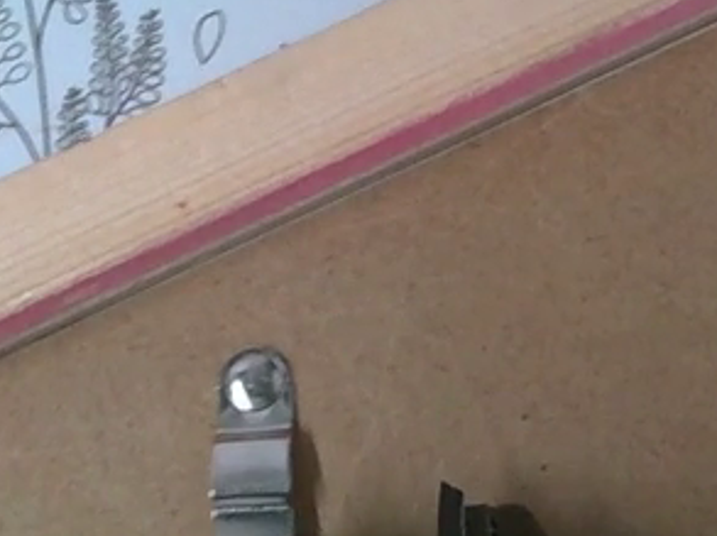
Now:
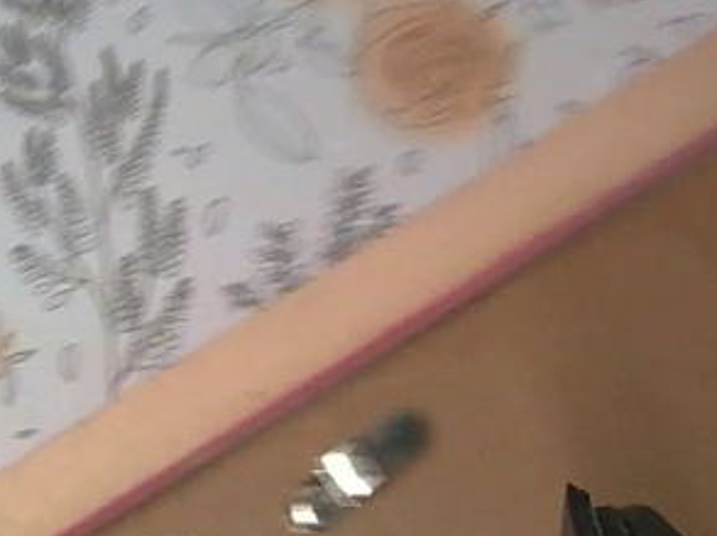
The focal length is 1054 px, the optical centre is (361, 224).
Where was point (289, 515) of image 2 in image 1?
moved
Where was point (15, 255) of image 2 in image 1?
out of view
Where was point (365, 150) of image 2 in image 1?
out of view
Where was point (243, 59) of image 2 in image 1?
out of view
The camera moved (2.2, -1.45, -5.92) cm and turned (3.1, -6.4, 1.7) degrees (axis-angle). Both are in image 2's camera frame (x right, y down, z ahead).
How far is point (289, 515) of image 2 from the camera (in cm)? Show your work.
In image 1: it moved, so can't triangulate
Estimated depth ≈ 16.5 cm
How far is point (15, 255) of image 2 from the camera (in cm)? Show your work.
In image 1: out of view, so can't triangulate
Estimated depth ≈ 20.0 cm
